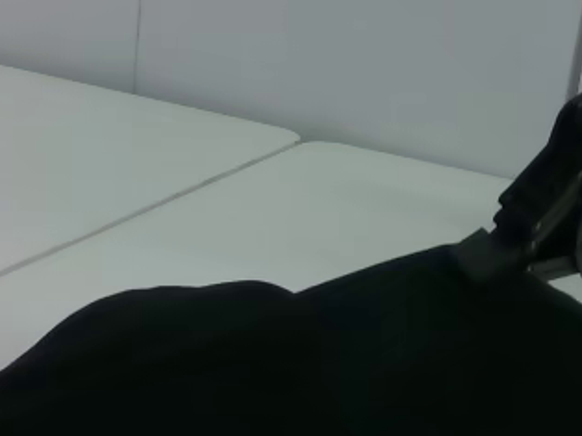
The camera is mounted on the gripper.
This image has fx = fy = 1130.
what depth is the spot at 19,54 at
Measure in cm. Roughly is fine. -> about 104 cm
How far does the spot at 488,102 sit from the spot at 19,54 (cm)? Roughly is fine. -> about 44 cm
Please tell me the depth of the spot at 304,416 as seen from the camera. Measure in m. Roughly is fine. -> about 0.42 m
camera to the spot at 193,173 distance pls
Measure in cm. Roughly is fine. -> about 79 cm
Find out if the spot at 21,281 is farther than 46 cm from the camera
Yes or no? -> yes
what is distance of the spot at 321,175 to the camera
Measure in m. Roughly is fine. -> about 0.83 m
